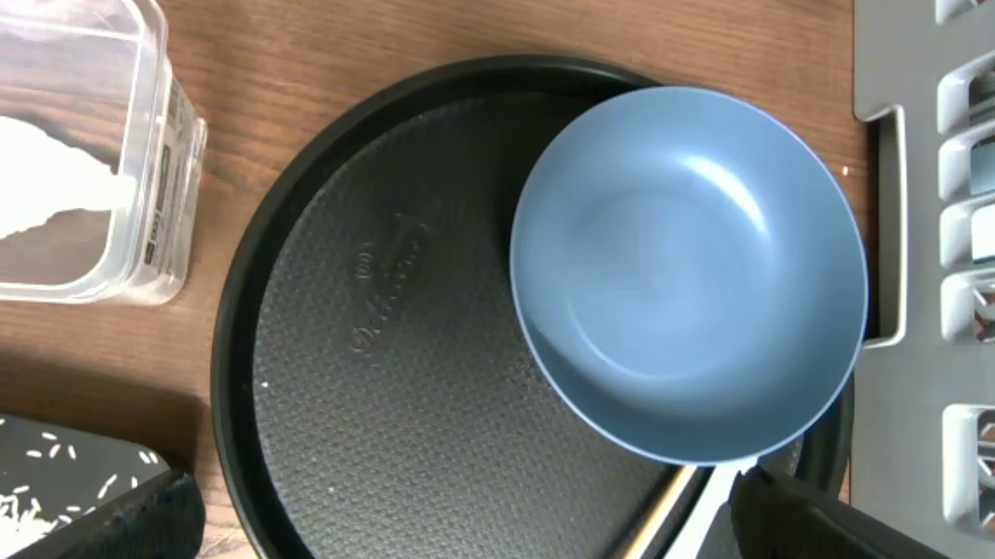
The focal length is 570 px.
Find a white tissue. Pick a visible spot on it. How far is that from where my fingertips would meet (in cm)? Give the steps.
Where the fingertips would meet: pixel (463, 496), depth: about 9.5 cm
White tissue: pixel (11, 176), depth: about 27.4 cm
Forward = object depth - fingertip depth = 27.4 - 9.5 = 17.9 cm
Right of the fingertips: about -22.4 cm
Down from the fingertips: about -9.3 cm
Straight-line distance = sqrt(forward^2 + right^2 + down^2) = sqrt(17.9^2 + (-22.4)^2 + (-9.3)^2) = 30.1 cm
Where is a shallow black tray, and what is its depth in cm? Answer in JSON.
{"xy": [433, 493], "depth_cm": 30.9}
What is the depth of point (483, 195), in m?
0.334
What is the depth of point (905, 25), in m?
0.350
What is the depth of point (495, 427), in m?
0.318
